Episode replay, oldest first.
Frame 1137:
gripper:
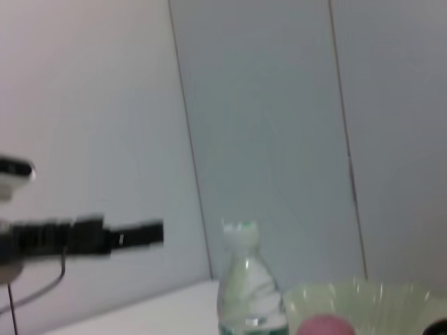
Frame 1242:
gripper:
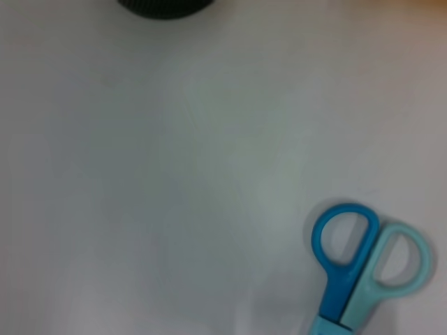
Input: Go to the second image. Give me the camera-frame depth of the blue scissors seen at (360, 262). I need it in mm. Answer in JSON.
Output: {"estimate_mm": 197}
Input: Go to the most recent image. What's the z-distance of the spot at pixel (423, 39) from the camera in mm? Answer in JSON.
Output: {"estimate_mm": 197}
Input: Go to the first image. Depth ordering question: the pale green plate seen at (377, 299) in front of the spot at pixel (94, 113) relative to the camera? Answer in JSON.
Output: {"estimate": true}
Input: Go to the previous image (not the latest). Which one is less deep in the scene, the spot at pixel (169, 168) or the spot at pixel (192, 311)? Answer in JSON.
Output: {"estimate": "spot at pixel (192, 311)"}
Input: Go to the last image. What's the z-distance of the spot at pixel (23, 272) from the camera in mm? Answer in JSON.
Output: {"estimate_mm": 232}
